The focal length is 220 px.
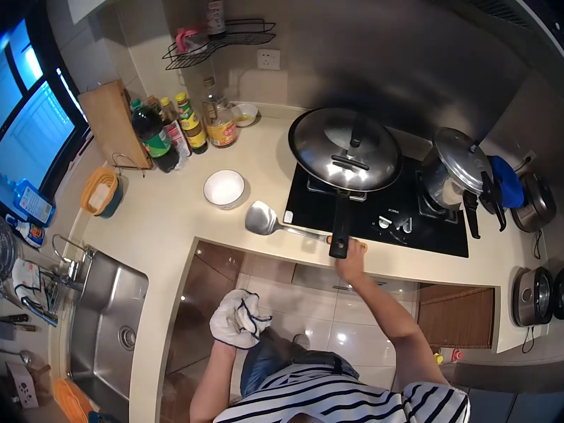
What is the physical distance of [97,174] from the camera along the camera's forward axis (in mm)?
664

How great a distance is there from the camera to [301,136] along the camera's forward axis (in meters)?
0.594

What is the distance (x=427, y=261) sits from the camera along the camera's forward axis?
0.629m

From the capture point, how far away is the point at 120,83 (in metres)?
0.431

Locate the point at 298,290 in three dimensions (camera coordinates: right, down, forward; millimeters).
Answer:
(107, 519, 1358)

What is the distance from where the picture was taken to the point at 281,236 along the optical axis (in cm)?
64.9

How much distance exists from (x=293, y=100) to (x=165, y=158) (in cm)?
54.9

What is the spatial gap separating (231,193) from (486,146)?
3.292ft

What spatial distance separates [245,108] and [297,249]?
61.5cm

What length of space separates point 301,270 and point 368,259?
83.2 cm

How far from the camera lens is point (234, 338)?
399mm

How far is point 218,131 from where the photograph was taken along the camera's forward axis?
71.2cm

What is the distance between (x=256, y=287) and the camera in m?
1.340

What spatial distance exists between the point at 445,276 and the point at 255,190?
78.0 centimetres

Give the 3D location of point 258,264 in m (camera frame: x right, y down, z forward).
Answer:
(-0.153, 0.344, 1.388)

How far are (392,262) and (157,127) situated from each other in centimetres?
88.4

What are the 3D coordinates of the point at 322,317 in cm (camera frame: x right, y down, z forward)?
(24.9, 65.6, 121.9)

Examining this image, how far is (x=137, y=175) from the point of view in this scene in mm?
758
